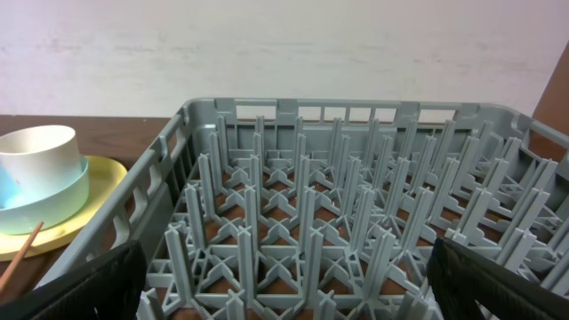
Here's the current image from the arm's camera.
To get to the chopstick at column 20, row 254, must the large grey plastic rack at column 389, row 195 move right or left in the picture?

Left.

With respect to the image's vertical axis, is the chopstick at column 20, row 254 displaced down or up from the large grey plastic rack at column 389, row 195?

Down.

